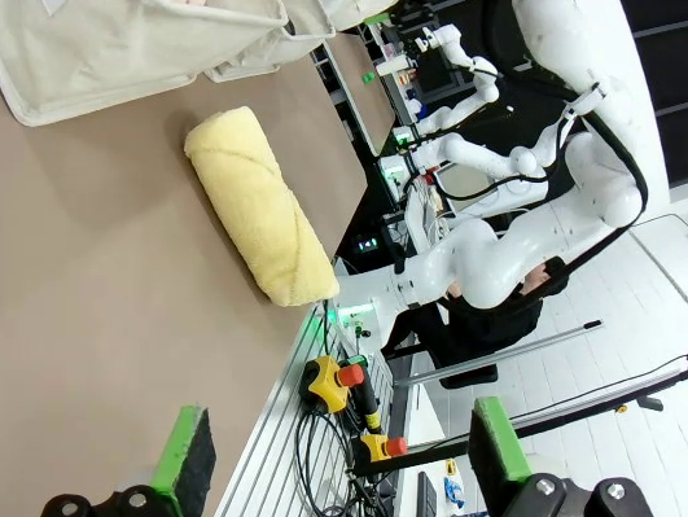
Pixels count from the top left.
Q: From this vantage point, how far off is the spot at pixel x=232, y=224? No need to be exact. Spell it out.
A: Forty-six centimetres.
Q: the camera and the yellow towel near x=261, y=205 less than 80 centimetres apart? (Y/N)
A: Y.
Q: Estimate how far from the lens the spot at pixel x=660, y=277 is. No need to be exact. Spell it out.
A: Three hundred sixteen centimetres.
